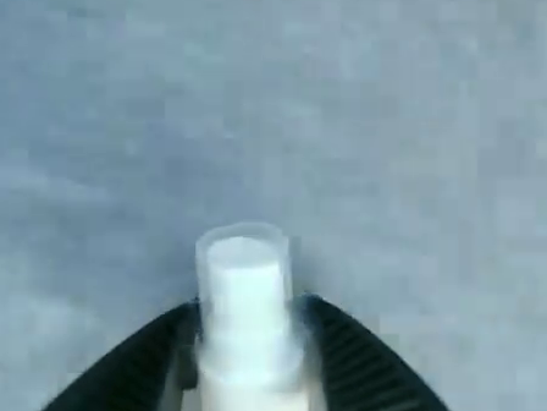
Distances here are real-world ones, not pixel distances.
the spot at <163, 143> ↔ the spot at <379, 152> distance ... 3.8 centimetres
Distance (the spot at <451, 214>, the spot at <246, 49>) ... 4.9 centimetres
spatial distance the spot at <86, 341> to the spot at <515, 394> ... 10.0 centimetres
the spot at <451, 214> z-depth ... 10.7 centimetres
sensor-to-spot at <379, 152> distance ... 10.0 centimetres
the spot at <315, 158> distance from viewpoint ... 10.0 centimetres
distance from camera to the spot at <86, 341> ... 11.7 centimetres
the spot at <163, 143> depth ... 9.7 centimetres
